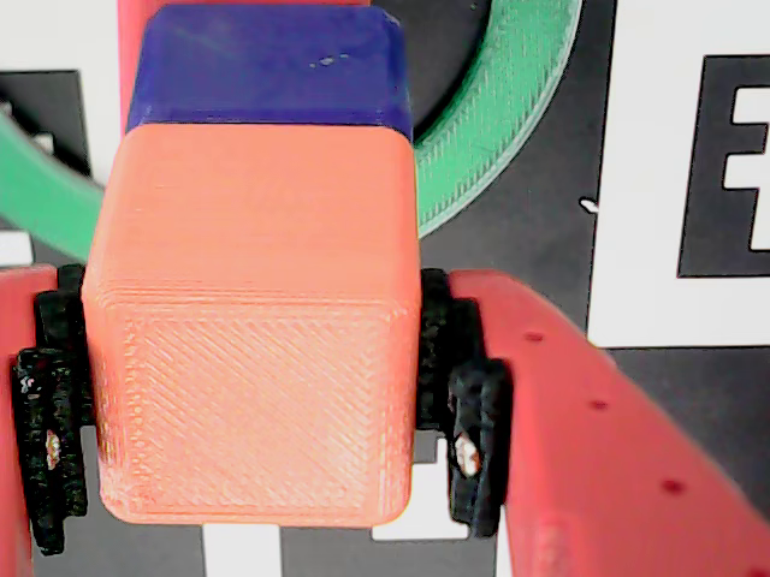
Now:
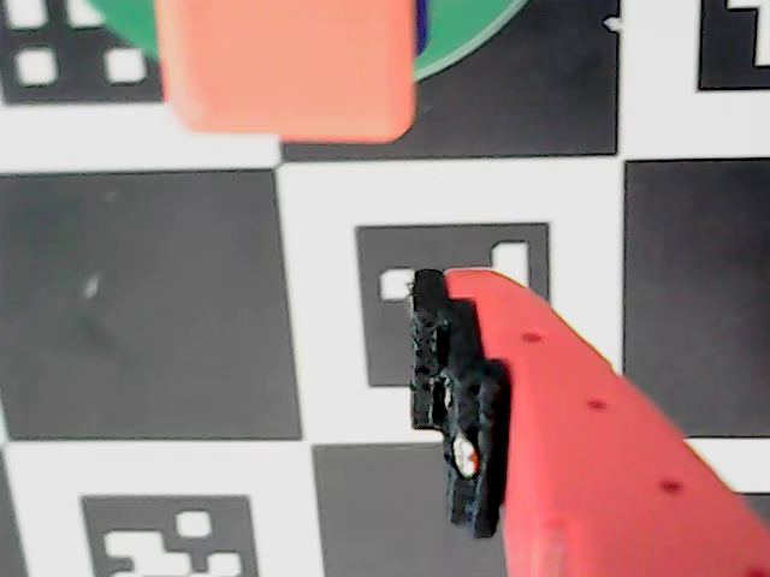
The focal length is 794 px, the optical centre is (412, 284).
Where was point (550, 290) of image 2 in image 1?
hidden
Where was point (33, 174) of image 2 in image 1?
out of view
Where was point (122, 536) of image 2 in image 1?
out of view
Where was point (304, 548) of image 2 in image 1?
out of view
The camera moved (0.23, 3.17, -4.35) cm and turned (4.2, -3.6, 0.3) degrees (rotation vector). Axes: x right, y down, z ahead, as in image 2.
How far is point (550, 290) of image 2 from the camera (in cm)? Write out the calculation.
In image 1: hidden, so can't triangulate
Depth by eye ≈ 16.9 cm
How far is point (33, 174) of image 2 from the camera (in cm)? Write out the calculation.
In image 1: out of view, so can't triangulate
Depth by eye ≈ 16.2 cm
